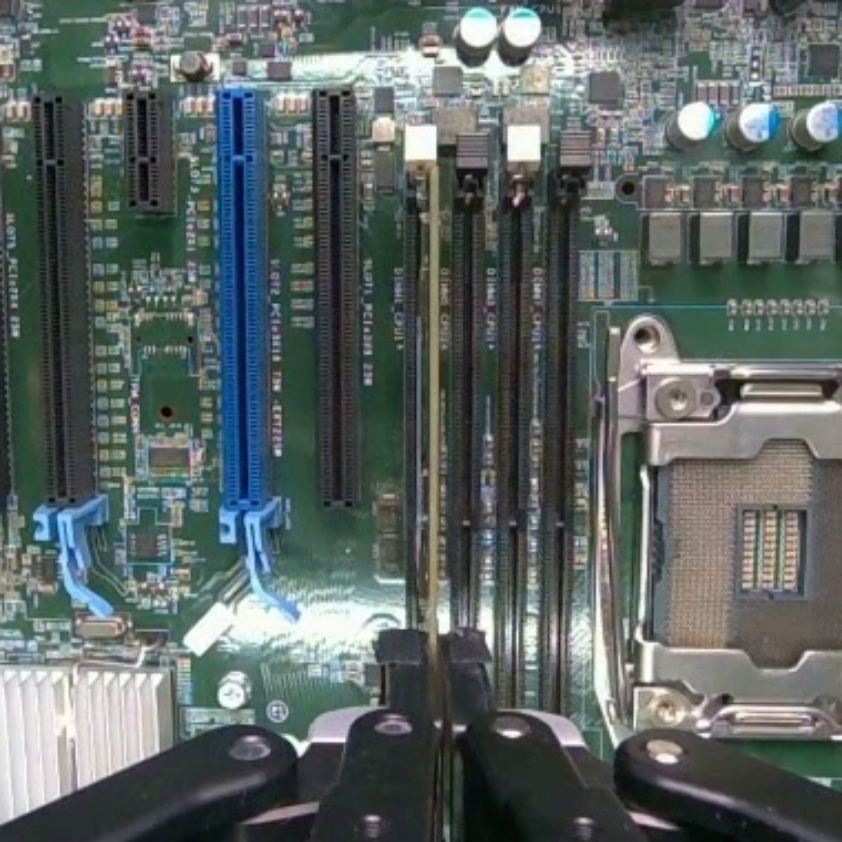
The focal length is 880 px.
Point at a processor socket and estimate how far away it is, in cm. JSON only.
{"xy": [774, 495], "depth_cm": 18.9}
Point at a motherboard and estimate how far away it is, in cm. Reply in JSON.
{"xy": [444, 253], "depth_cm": 19.0}
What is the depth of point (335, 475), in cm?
19.3
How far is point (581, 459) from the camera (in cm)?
19.3
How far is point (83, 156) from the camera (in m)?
0.194
